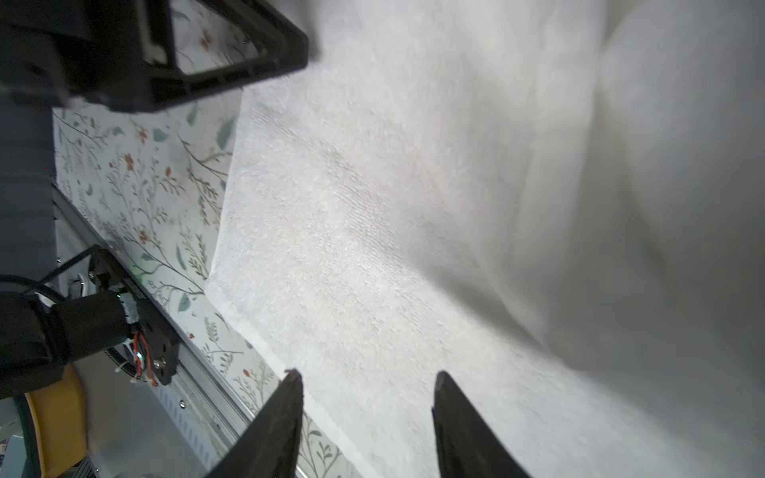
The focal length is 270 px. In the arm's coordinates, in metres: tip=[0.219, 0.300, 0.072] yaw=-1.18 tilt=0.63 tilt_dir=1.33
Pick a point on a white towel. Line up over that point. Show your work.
White towel: at (498, 178)
Where the gripper would land: (421, 321)
Gap right in the picture: about 0.035 m
Gap up in the picture: about 0.070 m
Picture right, in the arm's axes = (cos(yaw), sin(yaw)) = (cos(-1.18), sin(-1.18)) = (0.381, -0.925)
Picture up, in the arm's axes = (-sin(yaw), cos(yaw)) = (0.925, 0.381)
Move = gap right * picture right + gap up * picture up = 0.035 * (0.381, -0.925) + 0.070 * (0.925, 0.381) = (0.078, -0.006) m
New position = tip + move = (0.219, 0.300) + (0.078, -0.006) = (0.297, 0.294) m
Length of the move = sqrt(0.078^2 + (-0.006)^2) = 0.078 m
Already lined up (within 0.02 m)? 0.078 >= 0.02, so no
